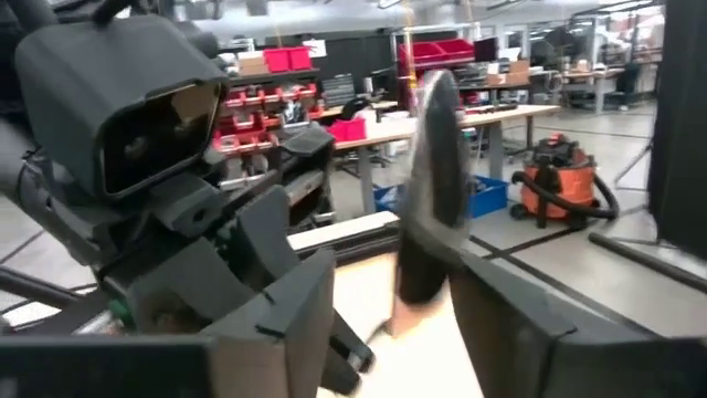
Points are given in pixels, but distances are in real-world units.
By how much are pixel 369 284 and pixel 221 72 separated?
0.47 m

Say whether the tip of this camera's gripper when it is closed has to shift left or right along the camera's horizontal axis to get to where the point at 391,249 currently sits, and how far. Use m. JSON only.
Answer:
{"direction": "right", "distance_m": 0.055}

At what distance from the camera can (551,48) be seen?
4912 mm

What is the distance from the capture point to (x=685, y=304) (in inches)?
64.01

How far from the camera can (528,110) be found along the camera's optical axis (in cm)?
279.1

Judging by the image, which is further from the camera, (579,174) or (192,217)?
(579,174)

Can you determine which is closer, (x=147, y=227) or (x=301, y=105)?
(x=147, y=227)

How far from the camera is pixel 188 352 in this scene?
3.5cm

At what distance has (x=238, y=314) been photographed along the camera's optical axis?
65 mm

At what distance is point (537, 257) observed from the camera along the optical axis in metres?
2.14

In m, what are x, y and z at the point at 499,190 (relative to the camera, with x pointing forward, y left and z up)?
(2.830, -1.151, 0.080)

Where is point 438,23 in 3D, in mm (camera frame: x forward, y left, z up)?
(4869, -1139, 2426)

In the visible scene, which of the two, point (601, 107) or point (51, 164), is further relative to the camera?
point (601, 107)

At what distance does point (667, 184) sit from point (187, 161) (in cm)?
266.6

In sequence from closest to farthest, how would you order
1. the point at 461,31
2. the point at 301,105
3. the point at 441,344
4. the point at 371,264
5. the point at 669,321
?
the point at 441,344
the point at 371,264
the point at 669,321
the point at 301,105
the point at 461,31

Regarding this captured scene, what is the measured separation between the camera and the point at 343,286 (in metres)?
0.55

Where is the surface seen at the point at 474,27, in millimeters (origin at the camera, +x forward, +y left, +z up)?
(4893, -1649, 2395)

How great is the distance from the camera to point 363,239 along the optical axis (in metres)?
0.67

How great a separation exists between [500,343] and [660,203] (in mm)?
2818

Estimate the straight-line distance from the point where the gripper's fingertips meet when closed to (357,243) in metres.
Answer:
0.55

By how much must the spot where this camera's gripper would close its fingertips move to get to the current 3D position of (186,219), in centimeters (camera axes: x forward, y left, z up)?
(2.1, 7.3, 1.2)

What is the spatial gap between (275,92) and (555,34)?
15.161 feet

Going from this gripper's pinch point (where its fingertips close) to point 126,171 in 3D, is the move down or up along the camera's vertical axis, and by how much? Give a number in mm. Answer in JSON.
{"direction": "up", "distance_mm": 28}

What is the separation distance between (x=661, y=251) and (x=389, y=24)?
4.08m

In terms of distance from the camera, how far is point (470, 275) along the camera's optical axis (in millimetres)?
89

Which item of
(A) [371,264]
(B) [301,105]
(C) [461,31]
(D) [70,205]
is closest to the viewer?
(D) [70,205]
